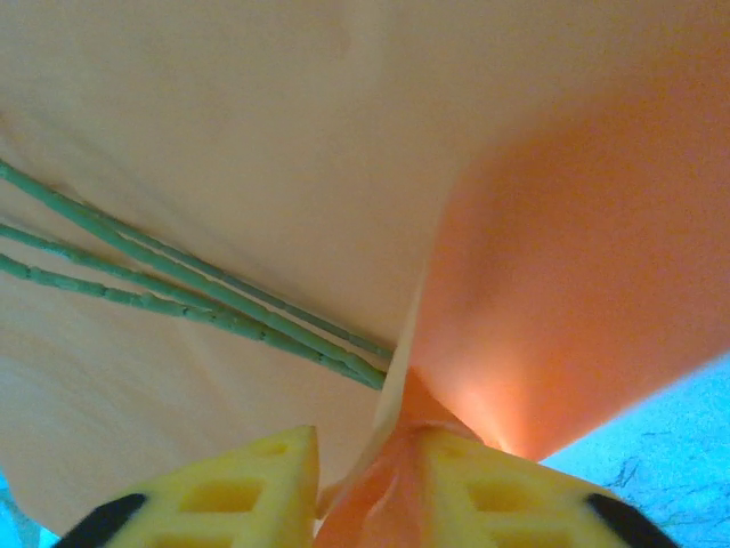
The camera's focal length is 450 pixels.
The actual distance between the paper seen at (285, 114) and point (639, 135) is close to eighty-four millimetres.
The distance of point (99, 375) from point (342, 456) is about one hundred forty-five millimetres.
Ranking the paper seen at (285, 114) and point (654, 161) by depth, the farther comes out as the paper seen at (285, 114).
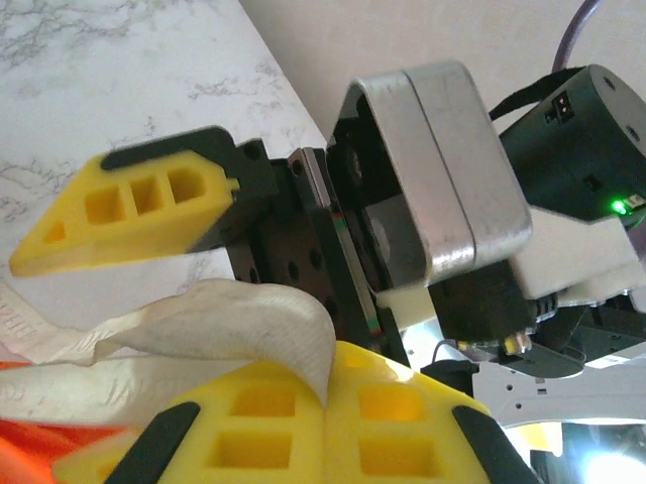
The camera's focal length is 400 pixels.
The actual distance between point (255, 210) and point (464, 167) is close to seventy-six millimetres.
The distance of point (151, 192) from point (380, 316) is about eighty-one millimetres.
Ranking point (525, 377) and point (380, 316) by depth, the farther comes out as point (525, 377).
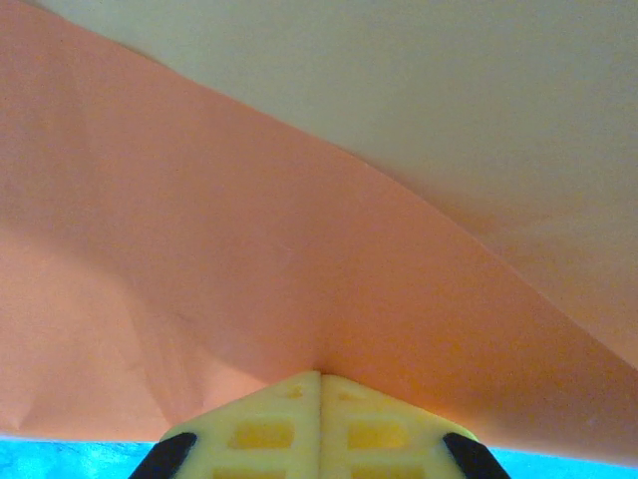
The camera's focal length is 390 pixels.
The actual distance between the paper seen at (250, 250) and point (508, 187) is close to fifty millimetres.
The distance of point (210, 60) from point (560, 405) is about ninety millimetres.
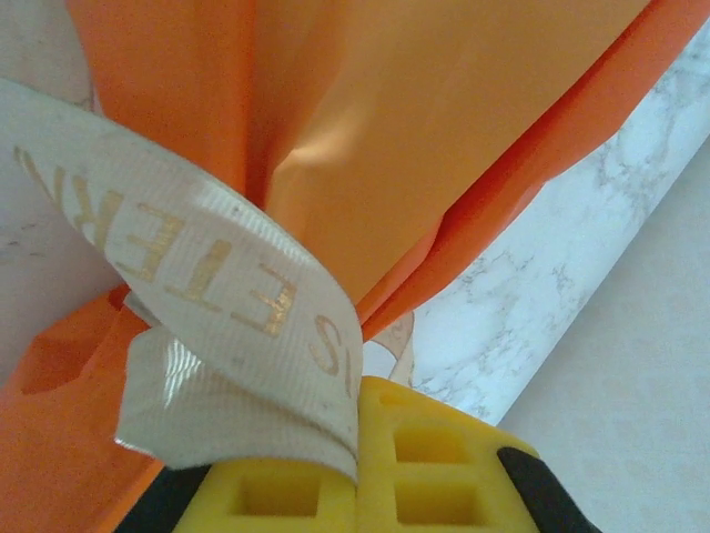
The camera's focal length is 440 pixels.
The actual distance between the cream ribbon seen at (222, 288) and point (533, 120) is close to sixty-three millimetres.
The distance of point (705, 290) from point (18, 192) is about six hundred fifty-eight millimetres.
